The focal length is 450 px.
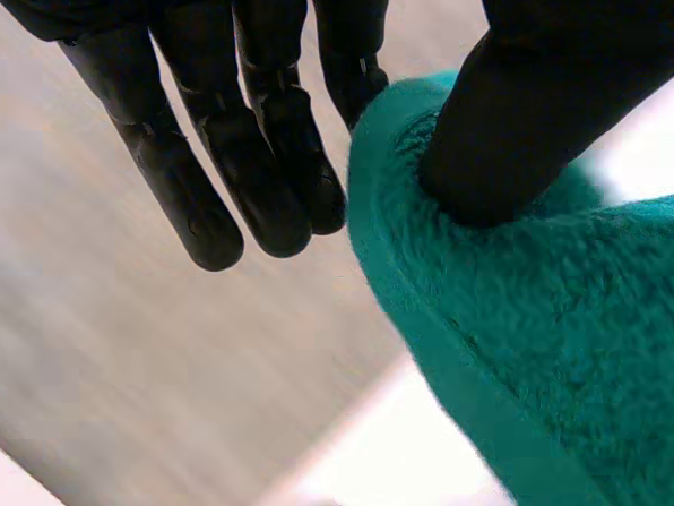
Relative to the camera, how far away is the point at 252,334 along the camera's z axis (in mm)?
524

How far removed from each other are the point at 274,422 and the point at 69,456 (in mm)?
230

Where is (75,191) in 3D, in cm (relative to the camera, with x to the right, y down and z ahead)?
(-28.7, -6.7, 48.2)

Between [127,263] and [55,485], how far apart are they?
0.261m

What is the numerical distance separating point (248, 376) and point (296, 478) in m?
0.141

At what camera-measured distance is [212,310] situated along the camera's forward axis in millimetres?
513

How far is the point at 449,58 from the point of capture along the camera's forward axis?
21.51 inches

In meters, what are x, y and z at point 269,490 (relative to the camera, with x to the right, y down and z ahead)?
(-0.083, 0.291, 0.534)

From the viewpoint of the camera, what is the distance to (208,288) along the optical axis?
51.1 cm

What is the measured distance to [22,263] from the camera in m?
0.474

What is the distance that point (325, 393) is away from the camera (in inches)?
21.39

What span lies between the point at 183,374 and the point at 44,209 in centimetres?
23.6

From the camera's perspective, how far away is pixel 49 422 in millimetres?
481

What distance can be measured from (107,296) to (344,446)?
319mm

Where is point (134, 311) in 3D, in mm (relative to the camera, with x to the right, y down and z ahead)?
(-229, 66, 496)

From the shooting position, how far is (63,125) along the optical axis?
1.558 feet

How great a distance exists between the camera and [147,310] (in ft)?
1.636

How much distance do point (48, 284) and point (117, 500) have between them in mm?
259
